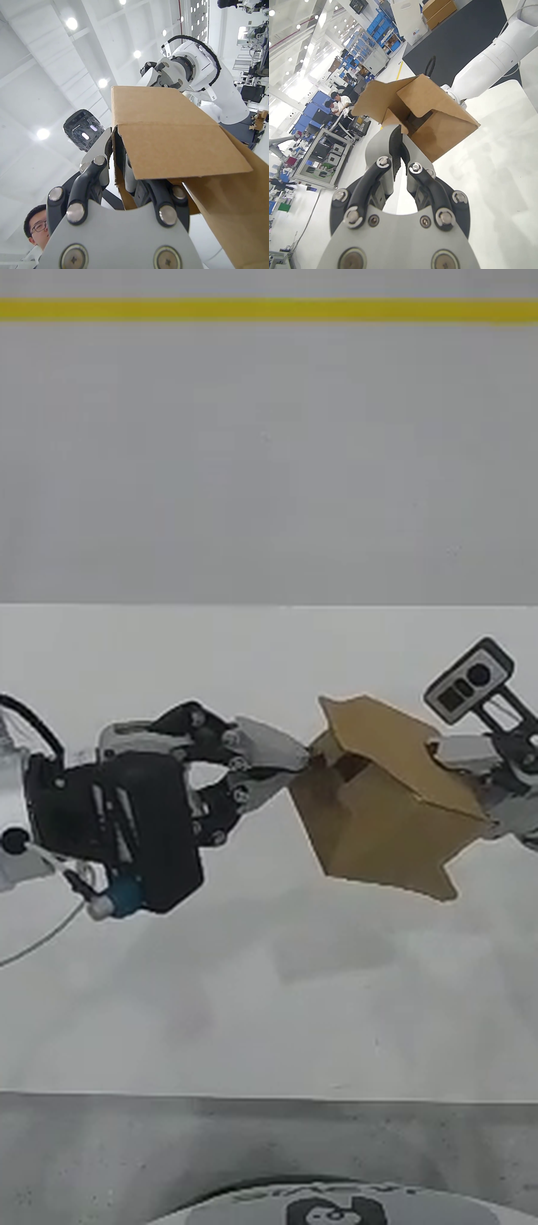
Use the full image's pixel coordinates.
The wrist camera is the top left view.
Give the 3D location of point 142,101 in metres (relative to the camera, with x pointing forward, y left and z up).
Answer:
(0.123, -0.007, 0.033)

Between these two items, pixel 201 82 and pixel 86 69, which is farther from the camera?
pixel 86 69

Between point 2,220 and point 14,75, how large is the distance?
13.878 feet

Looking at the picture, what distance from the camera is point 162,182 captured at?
0.08 metres

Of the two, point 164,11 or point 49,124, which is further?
point 164,11

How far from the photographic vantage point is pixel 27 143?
3.14 metres

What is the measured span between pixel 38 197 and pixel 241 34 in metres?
9.56

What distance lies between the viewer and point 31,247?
3.69 metres

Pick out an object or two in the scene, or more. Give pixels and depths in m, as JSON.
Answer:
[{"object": "ceiling", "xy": [30, 51], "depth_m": 2.527}]

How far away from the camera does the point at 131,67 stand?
14.982 feet

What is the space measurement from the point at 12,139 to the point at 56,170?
144.4 centimetres

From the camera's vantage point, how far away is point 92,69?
11.964 ft

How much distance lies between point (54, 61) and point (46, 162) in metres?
2.78

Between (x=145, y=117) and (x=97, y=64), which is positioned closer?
(x=145, y=117)

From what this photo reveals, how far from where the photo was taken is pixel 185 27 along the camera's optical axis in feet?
17.70

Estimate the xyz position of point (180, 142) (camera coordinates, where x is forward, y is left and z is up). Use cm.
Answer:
(9.2, -3.3, -0.6)

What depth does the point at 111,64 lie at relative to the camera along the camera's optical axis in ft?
12.50

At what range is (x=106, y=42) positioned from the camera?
3.62m
